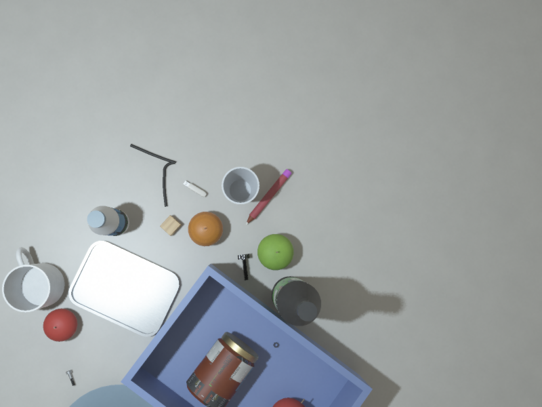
Estimate the distance from the camera to the plug at 195,188.
Answer:
roughly 119.6 cm
Distance, the plug at 195,188 to the cup at 240,185?
Answer:
roughly 9.2 cm
distance from the surface at 516,228 to the bottle at 296,300?
Answer:
roughly 56.5 cm
